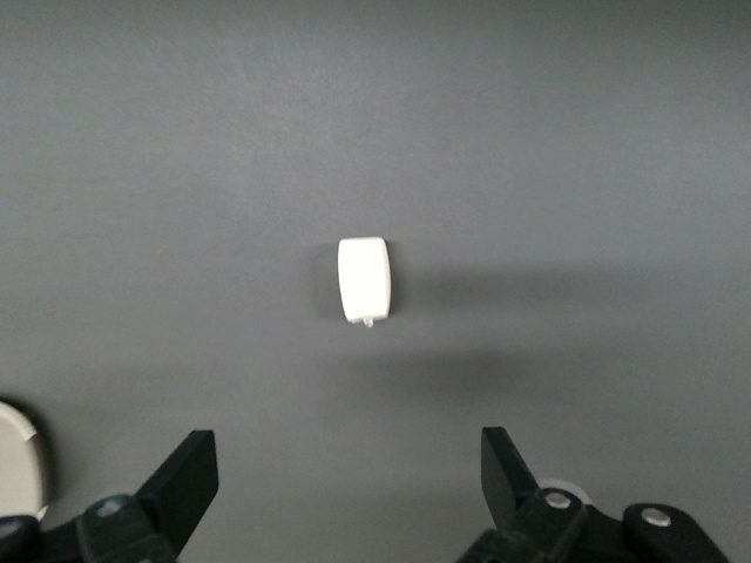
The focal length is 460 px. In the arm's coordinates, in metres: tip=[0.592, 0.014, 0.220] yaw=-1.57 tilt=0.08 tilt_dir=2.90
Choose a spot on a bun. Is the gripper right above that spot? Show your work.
Bun: at (365, 280)
Where the gripper would land: (371, 319)
Error right in the picture ≈ -0.003 m
Error up in the picture ≈ 0.037 m
Picture right, in the arm's axes = (cos(yaw), sin(yaw)) = (cos(-1.57), sin(-1.57)) = (0.001, -1.000)
Picture up, in the arm's axes = (-sin(yaw), cos(yaw)) = (1.000, 0.001)
Move = error right × picture right + error up × picture up = -0.003 × (0.001, -1.000) + 0.037 × (1.000, 0.001) = (0.037, 0.003) m
New position = tip + move = (0.592, 0.014) + (0.037, 0.003) = (0.629, 0.017) m
Length of the move = √(0.037² + 0.003²) = 0.037 m
Lined up (within 0.02 m)? 0.037 ≥ 0.02, so no
